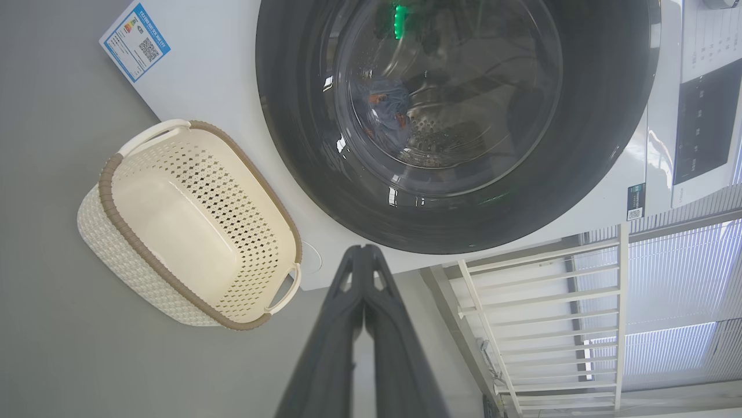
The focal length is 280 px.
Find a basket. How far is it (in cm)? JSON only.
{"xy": [186, 227], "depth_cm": 48.5}
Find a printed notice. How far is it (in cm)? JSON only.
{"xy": [137, 47], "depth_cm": 40.9}
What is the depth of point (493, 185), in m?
0.411
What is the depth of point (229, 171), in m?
0.480
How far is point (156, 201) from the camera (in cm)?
45.2
